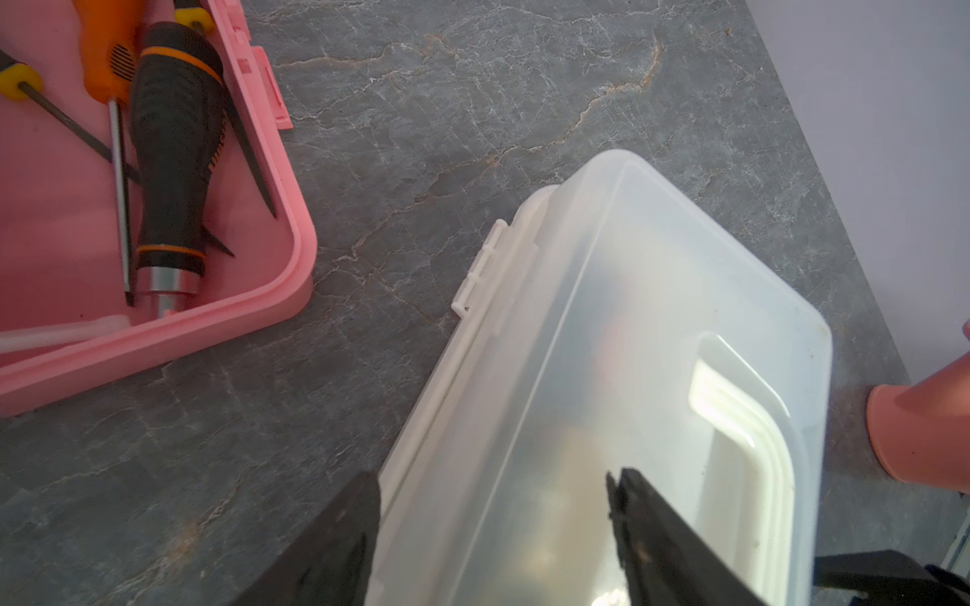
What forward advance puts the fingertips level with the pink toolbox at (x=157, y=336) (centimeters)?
3.5

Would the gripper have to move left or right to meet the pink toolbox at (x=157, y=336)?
left

